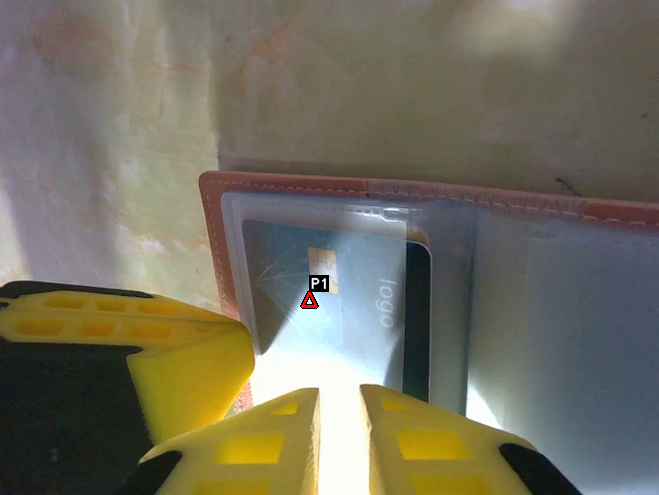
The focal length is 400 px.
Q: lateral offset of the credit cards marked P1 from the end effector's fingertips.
Left by 0.3 inches.
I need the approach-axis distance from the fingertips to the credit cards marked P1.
0.6 inches.
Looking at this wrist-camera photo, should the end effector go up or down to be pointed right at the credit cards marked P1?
Up.
